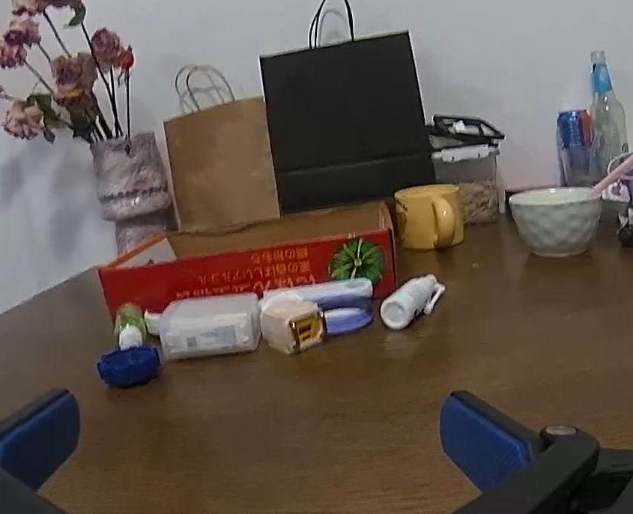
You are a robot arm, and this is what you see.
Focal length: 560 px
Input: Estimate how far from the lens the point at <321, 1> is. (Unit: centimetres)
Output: 93.3 centimetres
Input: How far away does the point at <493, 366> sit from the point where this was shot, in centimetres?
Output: 37.9 centimetres
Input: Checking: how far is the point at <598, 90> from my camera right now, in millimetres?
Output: 862 millimetres
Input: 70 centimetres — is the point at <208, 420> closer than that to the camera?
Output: yes
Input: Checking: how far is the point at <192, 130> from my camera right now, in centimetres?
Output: 97.6 centimetres
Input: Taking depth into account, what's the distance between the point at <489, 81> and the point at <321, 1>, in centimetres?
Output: 33.2 centimetres
